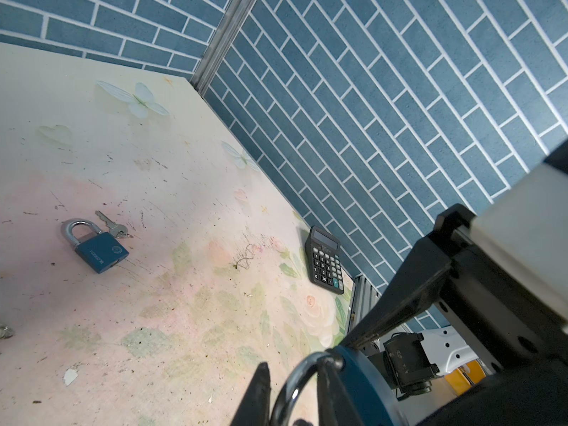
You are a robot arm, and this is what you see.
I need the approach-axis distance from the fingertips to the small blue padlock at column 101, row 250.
6.9 in

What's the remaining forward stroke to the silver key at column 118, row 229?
8.7 in

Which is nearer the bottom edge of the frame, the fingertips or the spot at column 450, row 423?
the spot at column 450, row 423

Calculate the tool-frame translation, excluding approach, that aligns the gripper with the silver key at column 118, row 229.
8.8 in left, 1.9 in down

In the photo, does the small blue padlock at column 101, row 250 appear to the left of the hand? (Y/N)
Y

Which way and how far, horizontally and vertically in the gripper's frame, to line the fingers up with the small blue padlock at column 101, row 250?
8.4 in left, 2.0 in down

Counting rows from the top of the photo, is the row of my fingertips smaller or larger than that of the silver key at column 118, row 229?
larger

